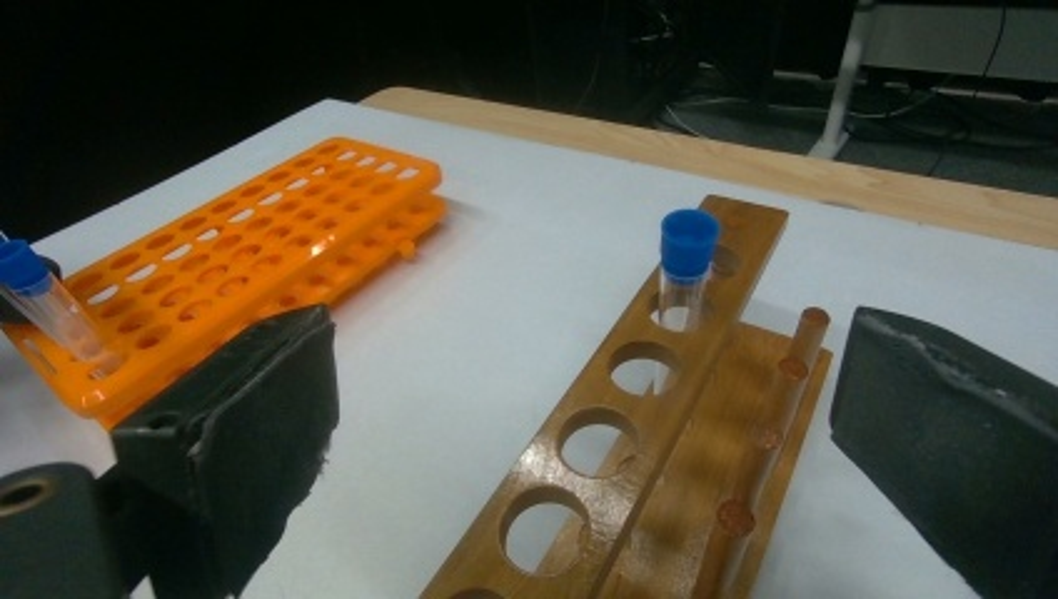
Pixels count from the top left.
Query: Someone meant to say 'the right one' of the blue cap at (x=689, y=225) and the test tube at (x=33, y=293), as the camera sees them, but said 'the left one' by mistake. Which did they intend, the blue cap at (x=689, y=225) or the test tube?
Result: the blue cap
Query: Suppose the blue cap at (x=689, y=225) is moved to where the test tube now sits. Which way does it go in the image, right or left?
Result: left
